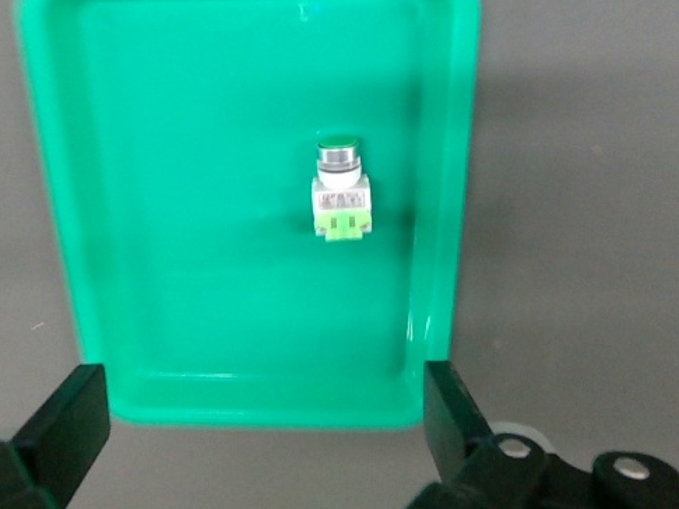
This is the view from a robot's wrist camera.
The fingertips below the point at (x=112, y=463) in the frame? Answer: No.
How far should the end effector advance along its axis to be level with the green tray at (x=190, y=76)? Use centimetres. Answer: 19.1 cm.
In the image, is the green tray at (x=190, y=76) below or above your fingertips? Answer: Above.
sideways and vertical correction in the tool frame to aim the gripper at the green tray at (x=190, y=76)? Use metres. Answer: 0.061 m left and 0.120 m up.
